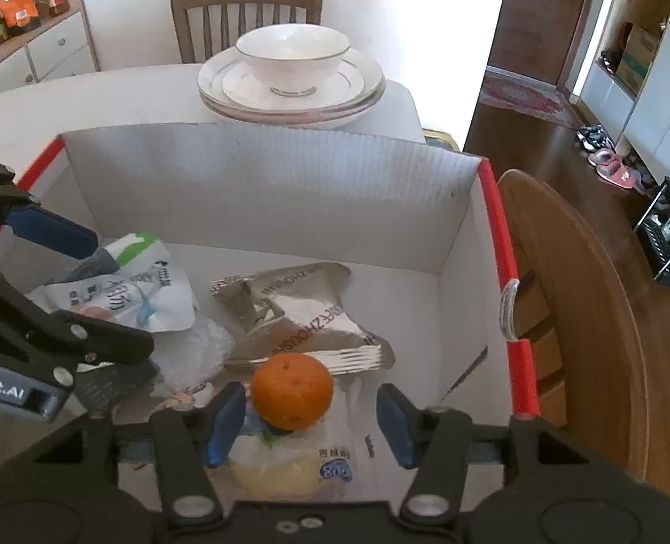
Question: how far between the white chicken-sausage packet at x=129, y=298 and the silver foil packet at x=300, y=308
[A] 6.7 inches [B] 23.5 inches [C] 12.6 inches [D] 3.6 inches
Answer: [D] 3.6 inches

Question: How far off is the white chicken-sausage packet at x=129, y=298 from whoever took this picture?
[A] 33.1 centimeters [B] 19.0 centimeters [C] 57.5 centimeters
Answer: [B] 19.0 centimeters

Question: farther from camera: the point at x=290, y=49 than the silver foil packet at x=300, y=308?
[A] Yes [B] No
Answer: [A] Yes

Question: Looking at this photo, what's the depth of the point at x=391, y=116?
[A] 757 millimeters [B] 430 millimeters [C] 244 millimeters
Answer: [B] 430 millimeters

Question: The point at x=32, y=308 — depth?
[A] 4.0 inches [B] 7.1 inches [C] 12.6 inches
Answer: [A] 4.0 inches

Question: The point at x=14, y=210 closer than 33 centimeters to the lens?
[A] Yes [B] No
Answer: [A] Yes

